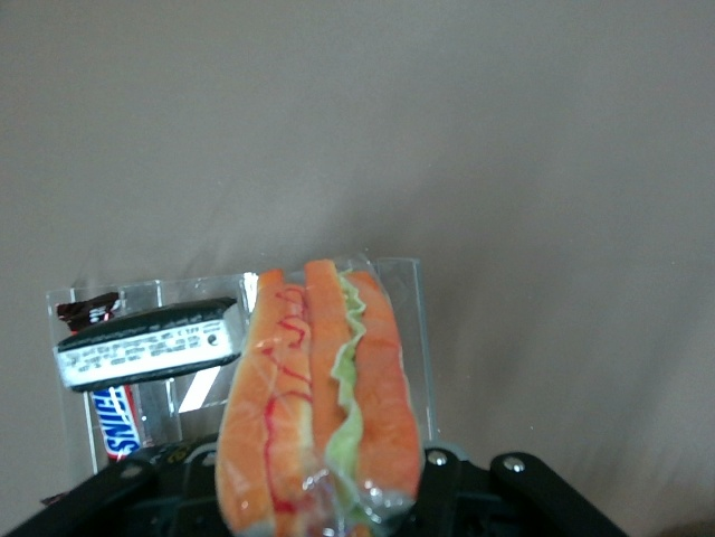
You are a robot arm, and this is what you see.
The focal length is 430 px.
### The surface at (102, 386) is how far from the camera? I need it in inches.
The camera is 7.6 in from the surface at (102, 386).

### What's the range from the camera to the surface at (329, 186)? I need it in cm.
I'd estimate 33.1 cm.

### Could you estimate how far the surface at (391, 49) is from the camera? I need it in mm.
Maybe 329 mm.

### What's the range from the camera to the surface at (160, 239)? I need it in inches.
Maybe 13.0 in.

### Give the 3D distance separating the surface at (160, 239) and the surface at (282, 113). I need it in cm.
~13.5 cm

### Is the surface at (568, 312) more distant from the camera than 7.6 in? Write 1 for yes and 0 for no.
1

